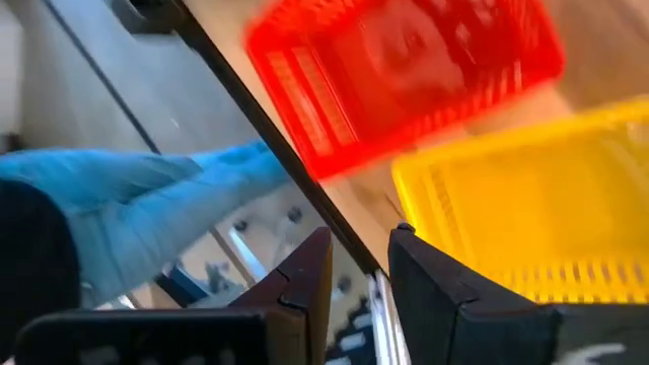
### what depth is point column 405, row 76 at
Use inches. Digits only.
8.7

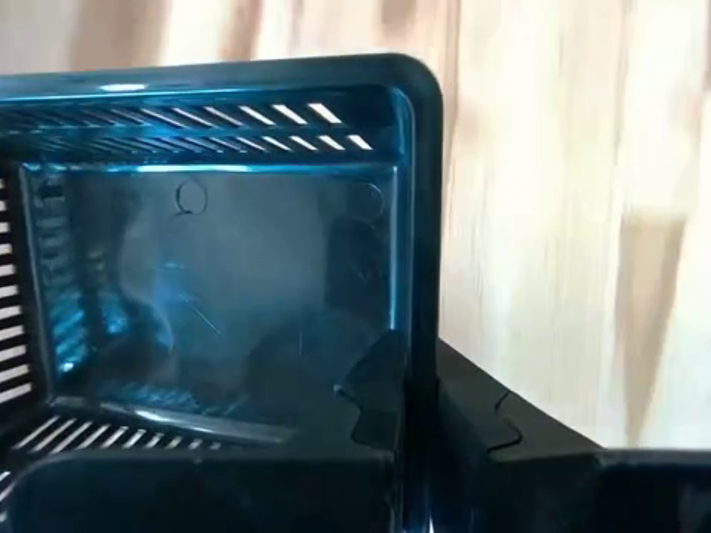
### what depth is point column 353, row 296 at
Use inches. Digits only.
6.4

